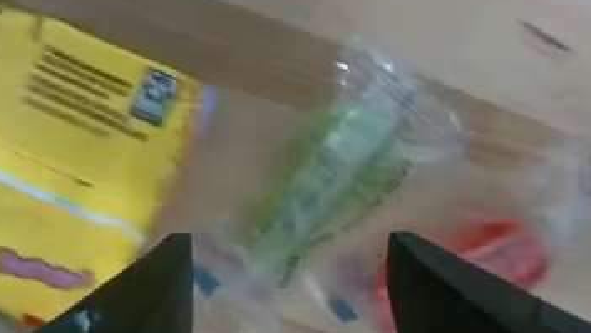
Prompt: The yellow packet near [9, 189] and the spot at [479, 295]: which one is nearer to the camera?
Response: the spot at [479, 295]

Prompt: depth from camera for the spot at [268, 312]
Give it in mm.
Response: 145mm

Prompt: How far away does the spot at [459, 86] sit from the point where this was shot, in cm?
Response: 13cm

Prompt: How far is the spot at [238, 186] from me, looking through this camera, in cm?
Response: 14cm

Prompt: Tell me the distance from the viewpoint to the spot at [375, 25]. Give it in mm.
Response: 130mm

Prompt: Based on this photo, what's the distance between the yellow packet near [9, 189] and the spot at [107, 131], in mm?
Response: 29mm

